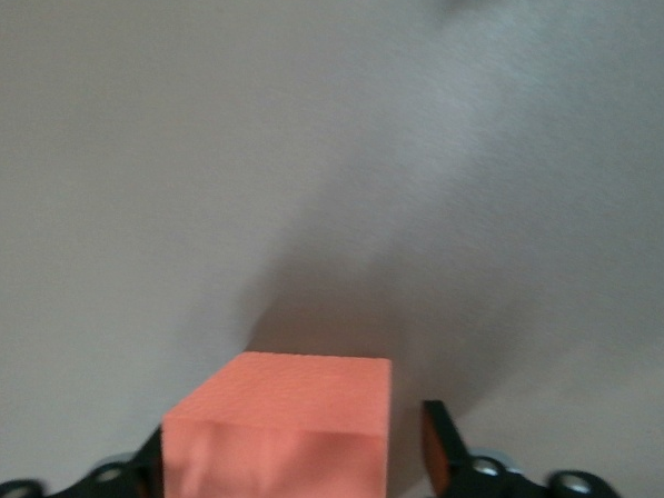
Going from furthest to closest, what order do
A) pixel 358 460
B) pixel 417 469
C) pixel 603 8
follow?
pixel 417 469, pixel 603 8, pixel 358 460

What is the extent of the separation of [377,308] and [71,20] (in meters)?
0.173

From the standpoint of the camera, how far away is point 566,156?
14.8 centimetres

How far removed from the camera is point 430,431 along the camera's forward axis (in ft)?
0.443

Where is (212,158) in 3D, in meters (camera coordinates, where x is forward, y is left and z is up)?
(0.173, 0.048, 0.036)

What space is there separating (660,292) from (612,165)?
0.155 ft

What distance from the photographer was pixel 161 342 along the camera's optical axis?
18.4 centimetres

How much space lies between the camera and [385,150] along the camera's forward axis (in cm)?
16.0

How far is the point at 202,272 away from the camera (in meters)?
0.177

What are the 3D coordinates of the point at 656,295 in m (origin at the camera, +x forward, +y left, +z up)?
(0.145, -0.112, -0.016)

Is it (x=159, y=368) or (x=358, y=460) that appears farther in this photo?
(x=159, y=368)

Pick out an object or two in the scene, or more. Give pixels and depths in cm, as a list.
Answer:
- orange block [283,438]: 10.6 cm

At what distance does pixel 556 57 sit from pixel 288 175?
10.3 cm

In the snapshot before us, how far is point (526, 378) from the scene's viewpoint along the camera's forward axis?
15.6 centimetres

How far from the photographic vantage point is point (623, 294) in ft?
0.483

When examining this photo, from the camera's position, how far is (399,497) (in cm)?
16.8

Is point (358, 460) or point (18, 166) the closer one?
point (358, 460)

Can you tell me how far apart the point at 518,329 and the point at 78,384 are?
189 mm
